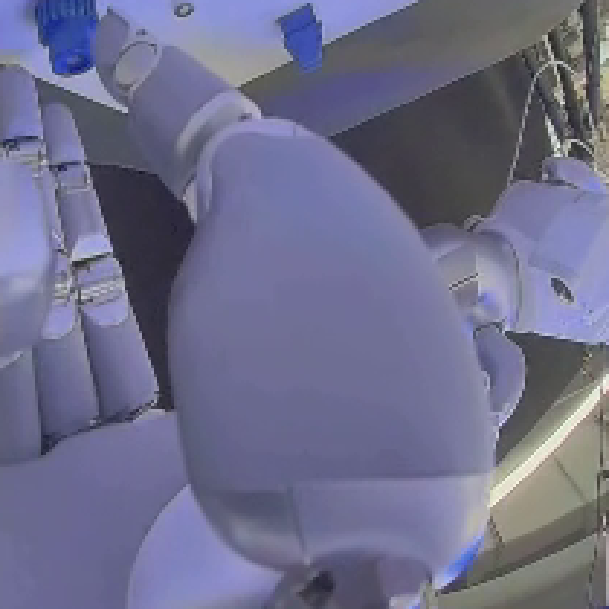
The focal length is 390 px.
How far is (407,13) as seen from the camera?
0.791 ft

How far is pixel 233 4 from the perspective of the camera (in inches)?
5.89

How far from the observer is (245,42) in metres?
0.19

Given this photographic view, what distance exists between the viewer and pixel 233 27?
169 millimetres

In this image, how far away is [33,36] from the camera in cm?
10.2

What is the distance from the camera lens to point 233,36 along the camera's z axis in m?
0.18

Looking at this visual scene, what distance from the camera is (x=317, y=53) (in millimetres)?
184
